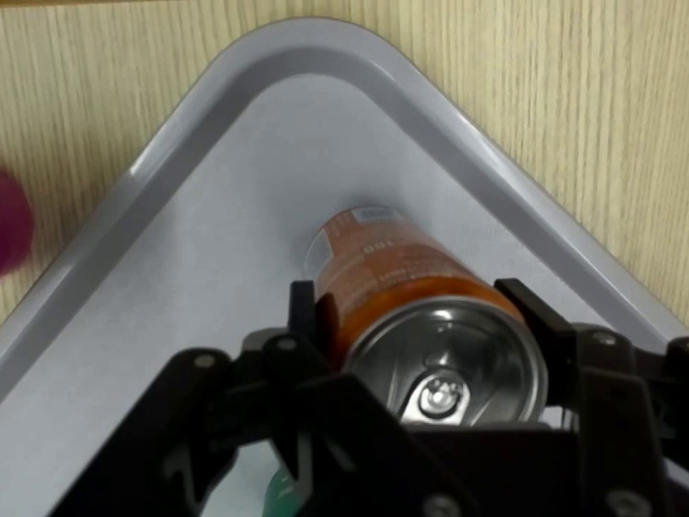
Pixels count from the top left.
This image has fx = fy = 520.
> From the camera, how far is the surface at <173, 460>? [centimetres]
8.9 centimetres
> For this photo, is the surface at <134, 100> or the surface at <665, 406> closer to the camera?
the surface at <665, 406>
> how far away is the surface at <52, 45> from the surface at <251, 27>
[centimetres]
8.9 centimetres
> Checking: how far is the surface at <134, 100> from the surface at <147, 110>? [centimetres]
0.7 centimetres
